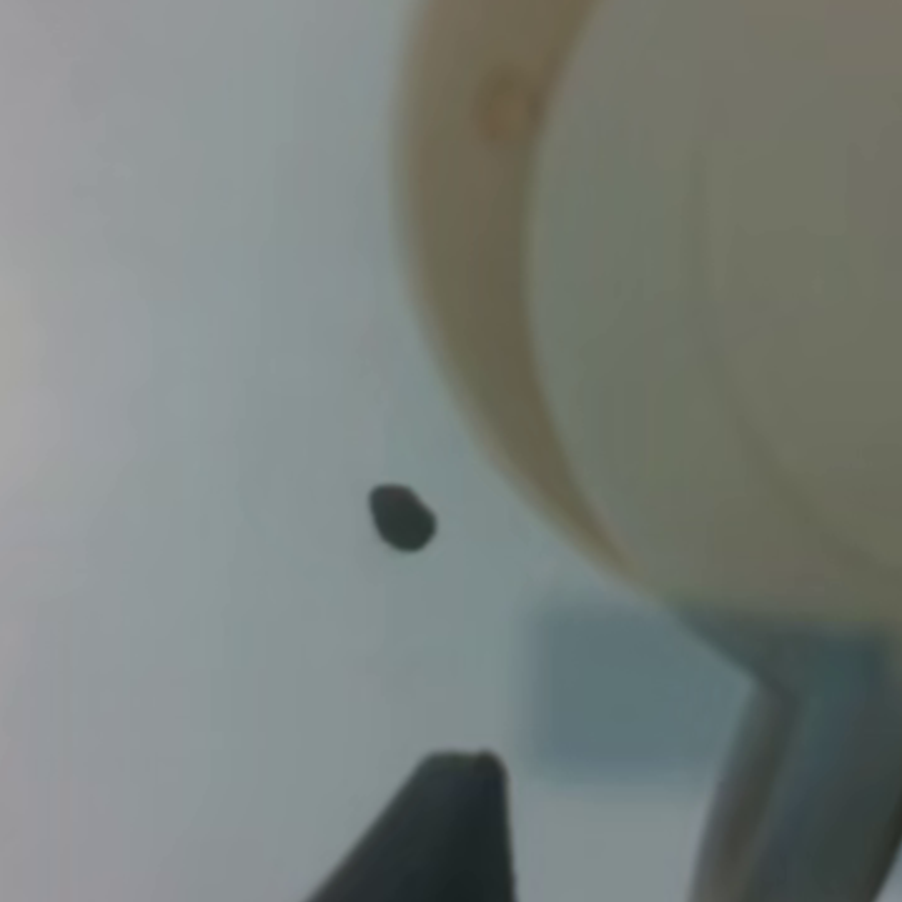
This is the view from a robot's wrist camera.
The distance between the lens and the handle at [823, 835] is 12.7 centimeters.
The side of the gripper that the handle at [823, 835] is on is the right.
